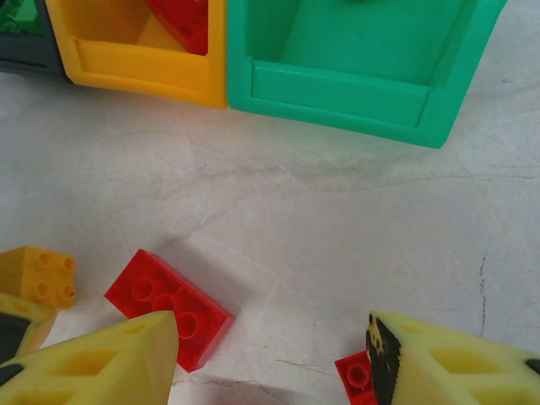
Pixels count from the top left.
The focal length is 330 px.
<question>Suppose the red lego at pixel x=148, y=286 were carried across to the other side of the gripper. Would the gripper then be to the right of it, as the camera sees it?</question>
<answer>No</answer>
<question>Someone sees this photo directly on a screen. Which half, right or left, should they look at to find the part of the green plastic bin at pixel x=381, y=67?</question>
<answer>Right</answer>
